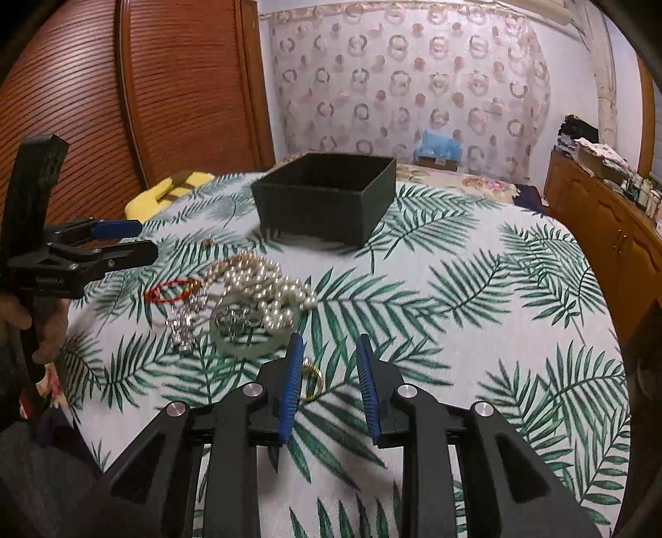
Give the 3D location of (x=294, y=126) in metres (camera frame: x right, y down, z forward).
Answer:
(-0.322, -1.410, 2.039)

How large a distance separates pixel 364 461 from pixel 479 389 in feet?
0.268

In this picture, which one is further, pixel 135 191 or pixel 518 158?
pixel 518 158

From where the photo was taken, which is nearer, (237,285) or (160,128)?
(237,285)

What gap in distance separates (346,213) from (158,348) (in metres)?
0.202

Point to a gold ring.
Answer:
[311, 383]

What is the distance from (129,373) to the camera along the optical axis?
0.149 metres

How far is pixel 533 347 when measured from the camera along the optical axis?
0.139m

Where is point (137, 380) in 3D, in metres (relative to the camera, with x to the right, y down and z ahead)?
(-0.150, 0.079, 0.145)

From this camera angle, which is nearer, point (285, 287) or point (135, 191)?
point (285, 287)

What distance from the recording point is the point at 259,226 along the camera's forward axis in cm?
29.8

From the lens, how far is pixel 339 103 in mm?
1775

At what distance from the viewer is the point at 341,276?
8.52 inches

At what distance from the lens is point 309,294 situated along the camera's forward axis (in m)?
0.195

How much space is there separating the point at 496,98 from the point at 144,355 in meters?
2.280

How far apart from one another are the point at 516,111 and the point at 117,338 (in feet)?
7.681

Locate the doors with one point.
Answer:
(137,95)

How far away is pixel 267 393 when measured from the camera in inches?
3.01

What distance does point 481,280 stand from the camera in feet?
0.642
